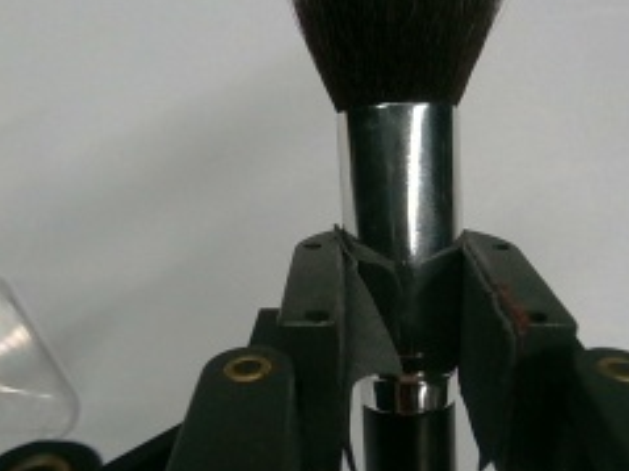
Along the camera's viewing axis, the brush at pixel column 398, row 188 is 80 mm out.
The scene depth at the point at column 22, row 285 is 194 mm.
From where the picture was taken, the point at column 6, row 427 is about 178 mm away.
Given the point at column 377, row 177 and the point at column 85, row 374, the farther one from the lens is the point at column 85, row 374.
In this image, the depth of the point at column 148, row 253 is roughly 199 mm.
The point at column 175, row 356 is at a depth of 188 mm.
